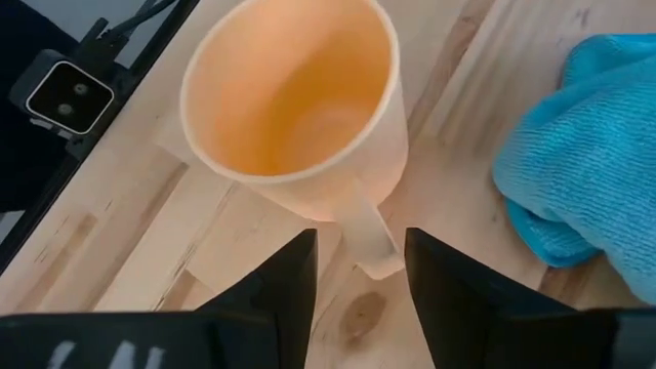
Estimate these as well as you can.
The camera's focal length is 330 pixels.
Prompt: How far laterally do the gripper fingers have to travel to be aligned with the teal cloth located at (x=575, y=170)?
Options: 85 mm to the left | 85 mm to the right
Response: 85 mm to the right

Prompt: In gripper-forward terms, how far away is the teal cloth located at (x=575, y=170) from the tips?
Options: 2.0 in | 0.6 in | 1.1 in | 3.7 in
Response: 1.1 in

